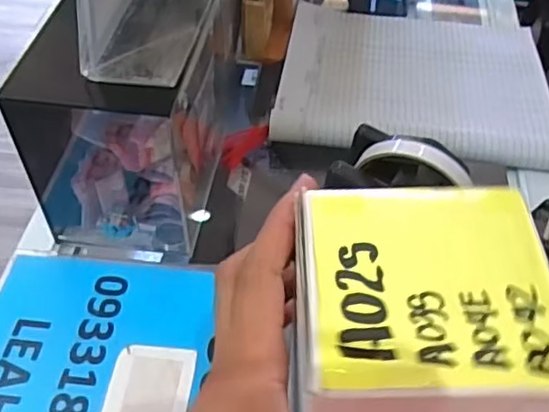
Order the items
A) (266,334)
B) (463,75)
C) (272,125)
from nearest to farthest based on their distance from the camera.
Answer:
1. (266,334)
2. (272,125)
3. (463,75)

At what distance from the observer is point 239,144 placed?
522 mm

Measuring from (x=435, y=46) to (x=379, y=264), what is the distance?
1.440ft

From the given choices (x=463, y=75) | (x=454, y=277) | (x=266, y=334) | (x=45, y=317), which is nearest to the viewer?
(x=454, y=277)

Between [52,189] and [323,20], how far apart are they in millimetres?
342

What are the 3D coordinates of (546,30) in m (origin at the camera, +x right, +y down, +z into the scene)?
(0.765, -0.493, 1.687)

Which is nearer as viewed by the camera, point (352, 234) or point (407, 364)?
point (407, 364)

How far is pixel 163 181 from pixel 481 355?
0.903 feet

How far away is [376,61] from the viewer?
1.932 ft

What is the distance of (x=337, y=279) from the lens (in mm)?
225

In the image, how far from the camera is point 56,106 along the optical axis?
0.377 meters

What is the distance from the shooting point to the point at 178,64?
36.9 centimetres

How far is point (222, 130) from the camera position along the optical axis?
0.522 meters

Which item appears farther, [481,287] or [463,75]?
[463,75]

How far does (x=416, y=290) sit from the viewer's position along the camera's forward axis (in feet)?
0.726

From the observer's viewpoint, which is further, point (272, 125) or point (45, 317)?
point (272, 125)

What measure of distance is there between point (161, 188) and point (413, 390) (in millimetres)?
273

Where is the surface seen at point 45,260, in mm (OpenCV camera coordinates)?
(-160, 38, 441)

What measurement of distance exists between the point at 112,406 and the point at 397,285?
0.229m

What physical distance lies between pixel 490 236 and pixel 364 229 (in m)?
0.050

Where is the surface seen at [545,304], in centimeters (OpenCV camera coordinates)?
(9.9, 3.6, 22.0)

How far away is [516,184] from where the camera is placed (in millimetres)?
495

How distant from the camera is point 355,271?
0.227 m
